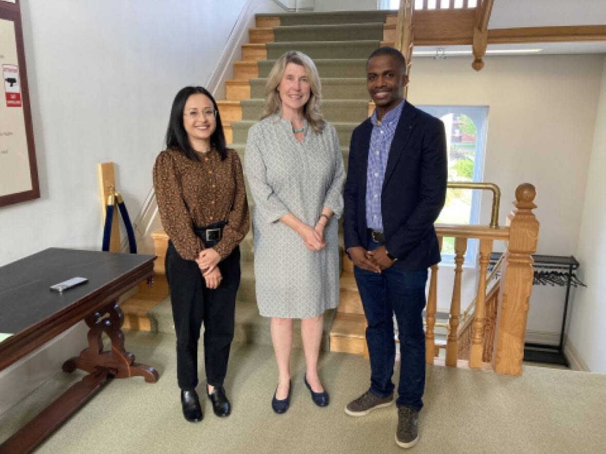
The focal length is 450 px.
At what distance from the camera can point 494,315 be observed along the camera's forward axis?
4469mm

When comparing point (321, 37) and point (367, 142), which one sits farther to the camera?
point (321, 37)

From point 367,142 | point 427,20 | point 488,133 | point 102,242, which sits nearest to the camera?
point 367,142

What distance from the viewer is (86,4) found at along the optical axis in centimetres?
224

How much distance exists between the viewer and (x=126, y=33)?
2.58m

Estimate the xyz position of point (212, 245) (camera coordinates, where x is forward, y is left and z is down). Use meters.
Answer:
(1.77, 0.36, 0.07)

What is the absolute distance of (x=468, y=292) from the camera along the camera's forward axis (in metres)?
6.53

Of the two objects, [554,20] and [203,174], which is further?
[554,20]

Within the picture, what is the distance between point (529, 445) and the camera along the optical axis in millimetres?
1756

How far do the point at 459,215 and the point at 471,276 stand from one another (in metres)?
0.91

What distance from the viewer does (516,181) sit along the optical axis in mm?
6059

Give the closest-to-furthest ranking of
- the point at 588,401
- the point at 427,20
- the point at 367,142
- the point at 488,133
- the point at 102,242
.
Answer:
the point at 367,142 < the point at 588,401 < the point at 102,242 < the point at 427,20 < the point at 488,133

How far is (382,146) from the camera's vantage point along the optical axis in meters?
1.64

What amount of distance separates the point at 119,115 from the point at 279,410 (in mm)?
1830

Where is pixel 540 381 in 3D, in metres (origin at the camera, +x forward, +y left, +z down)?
(2.18, -1.16, 0.76)

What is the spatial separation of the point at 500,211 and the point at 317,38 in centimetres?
367

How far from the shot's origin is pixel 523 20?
14.0 ft

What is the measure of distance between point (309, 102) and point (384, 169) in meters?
0.41

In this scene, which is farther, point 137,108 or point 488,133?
point 488,133

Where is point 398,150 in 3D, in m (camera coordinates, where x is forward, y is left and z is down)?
(1.55, -0.33, -0.27)

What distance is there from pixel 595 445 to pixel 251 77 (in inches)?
139

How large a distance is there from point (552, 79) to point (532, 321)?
328cm

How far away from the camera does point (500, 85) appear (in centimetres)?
591
